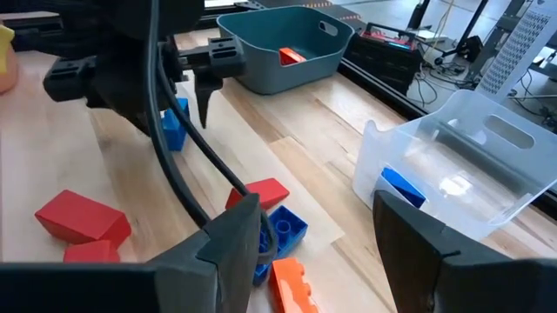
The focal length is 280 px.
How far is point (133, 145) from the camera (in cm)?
33.1
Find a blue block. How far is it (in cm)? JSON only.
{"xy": [291, 227], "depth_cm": 25.6}
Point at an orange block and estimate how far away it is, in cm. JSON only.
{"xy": [291, 290], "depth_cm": 20.1}
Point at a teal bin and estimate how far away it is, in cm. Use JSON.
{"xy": [294, 27], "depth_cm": 54.1}
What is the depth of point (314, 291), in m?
0.23
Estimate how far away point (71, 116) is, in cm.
35.5
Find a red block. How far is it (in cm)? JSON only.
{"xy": [78, 220], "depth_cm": 22.2}
